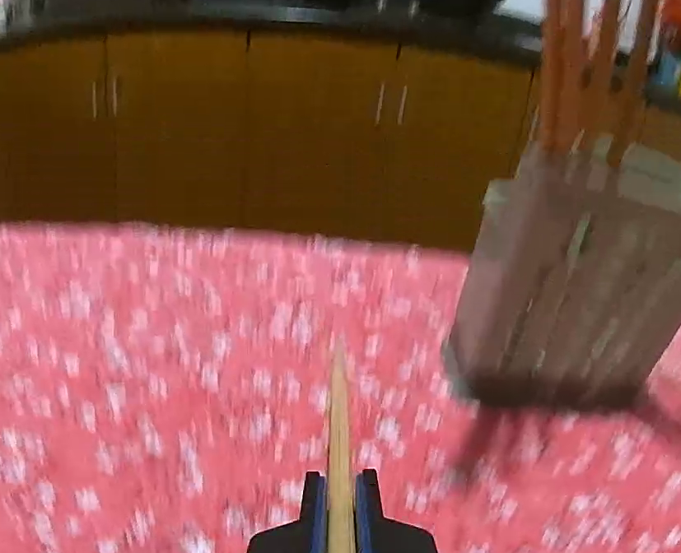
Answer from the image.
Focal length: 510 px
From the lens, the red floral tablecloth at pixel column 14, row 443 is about 209mm away.
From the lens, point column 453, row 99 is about 1311mm away.
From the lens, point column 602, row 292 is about 234mm away.
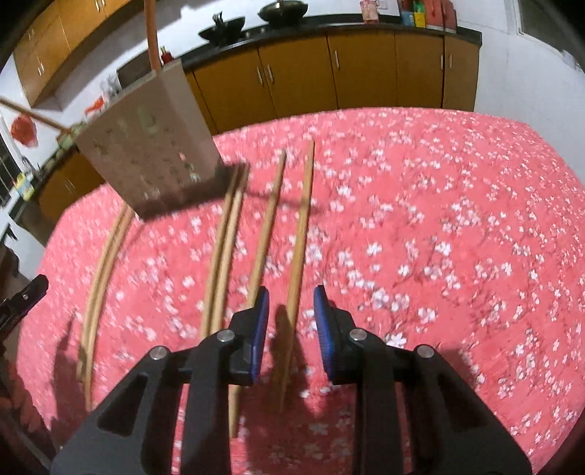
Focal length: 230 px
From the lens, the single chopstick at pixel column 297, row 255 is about 164mm away.
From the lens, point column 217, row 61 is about 896mm away.
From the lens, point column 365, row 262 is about 150mm away.
